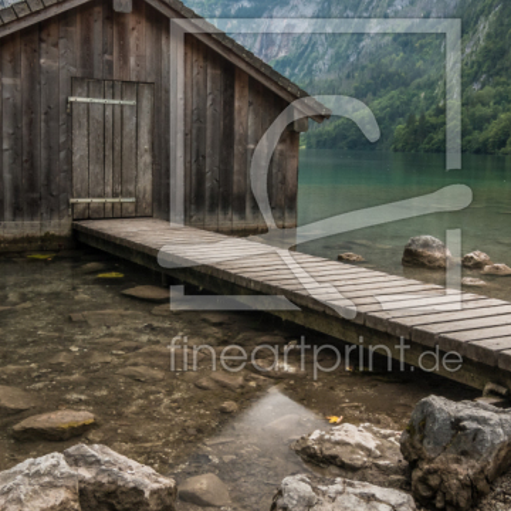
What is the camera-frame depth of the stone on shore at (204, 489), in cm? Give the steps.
Opposite edges: (178, 490), (228, 490)
Real span parallel to the image plane ≈ 25.1 cm
Apparent span = 228 - 178 = 50 px
Focal length ≈ 640 px
Depth = focal length * real span / apparent span = 640 * 25.1 / 50 = 321.3 cm
